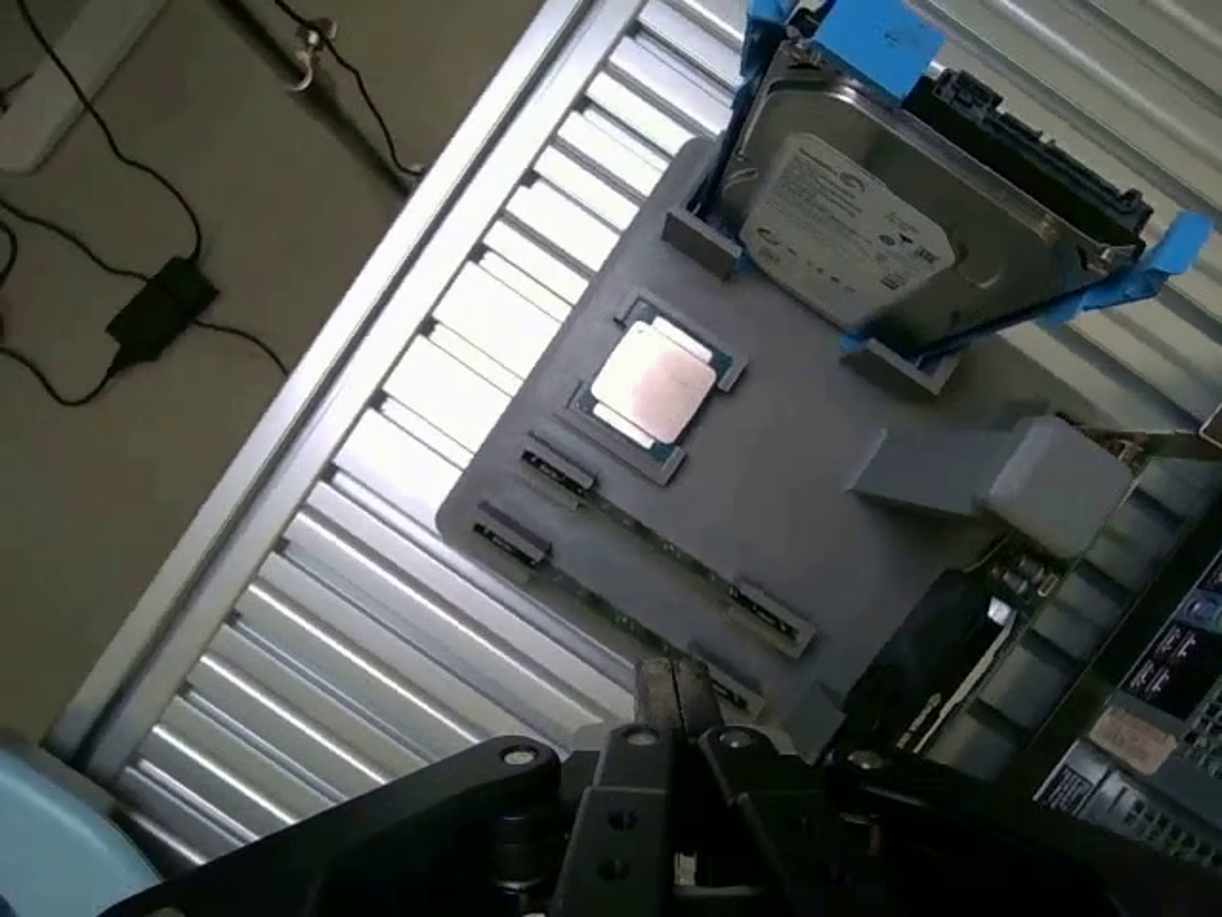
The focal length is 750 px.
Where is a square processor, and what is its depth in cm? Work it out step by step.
Position in the image: (655, 381)
Edge pixels: (614, 352), (697, 406)
Size in the image = sqrt((697 - 614)**2 + (406 - 352)**2) = 99 px
Physical size ~ 4.1 cm
Depth = focal length * physical size / size in the image = 750 * 4.1 / 99 = 31.1 cm
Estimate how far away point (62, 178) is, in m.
1.186
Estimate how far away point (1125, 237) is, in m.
0.175
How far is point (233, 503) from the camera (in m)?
0.336
